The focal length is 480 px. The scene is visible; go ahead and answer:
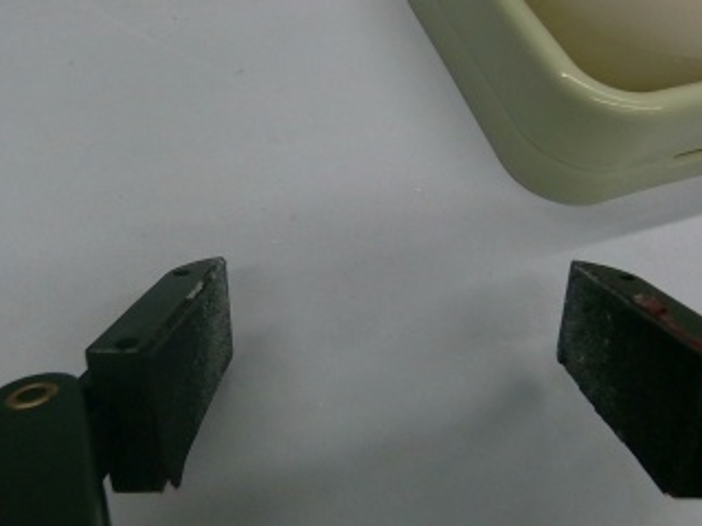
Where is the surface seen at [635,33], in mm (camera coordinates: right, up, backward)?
(66, 53, -109)

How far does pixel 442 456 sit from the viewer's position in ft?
0.33

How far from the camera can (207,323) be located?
8.2 cm

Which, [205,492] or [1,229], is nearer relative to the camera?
[205,492]

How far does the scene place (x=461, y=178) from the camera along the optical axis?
134 millimetres

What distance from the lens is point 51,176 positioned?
0.13 metres

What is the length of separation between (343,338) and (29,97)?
0.12m

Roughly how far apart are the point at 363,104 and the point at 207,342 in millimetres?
94

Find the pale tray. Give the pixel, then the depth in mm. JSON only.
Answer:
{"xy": [586, 121], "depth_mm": 110}

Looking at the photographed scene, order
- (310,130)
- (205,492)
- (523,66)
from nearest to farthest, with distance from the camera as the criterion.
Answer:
(205,492), (523,66), (310,130)

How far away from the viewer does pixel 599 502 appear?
0.10 m

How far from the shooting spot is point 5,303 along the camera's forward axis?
111 mm

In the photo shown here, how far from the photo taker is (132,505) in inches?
3.66

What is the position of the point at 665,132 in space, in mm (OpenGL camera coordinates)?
(75, 31, -113)

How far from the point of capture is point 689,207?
0.13 metres

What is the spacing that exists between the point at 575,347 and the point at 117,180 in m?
0.12

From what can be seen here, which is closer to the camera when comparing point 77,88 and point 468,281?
point 468,281

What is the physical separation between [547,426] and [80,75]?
0.533 feet
